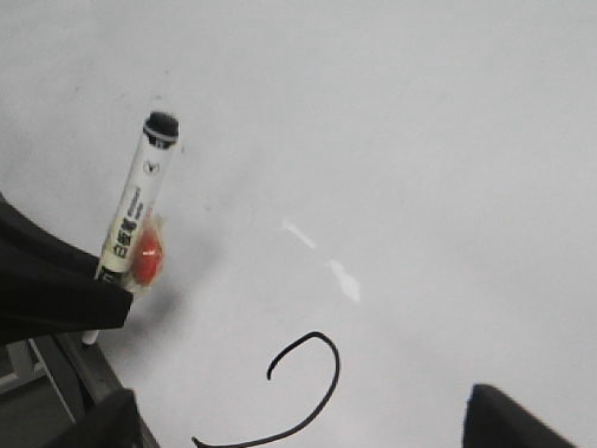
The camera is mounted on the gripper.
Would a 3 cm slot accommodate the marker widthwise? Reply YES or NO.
YES.
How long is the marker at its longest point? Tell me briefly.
Looks like 8 cm.
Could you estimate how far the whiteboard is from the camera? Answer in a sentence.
The depth is 28 cm.
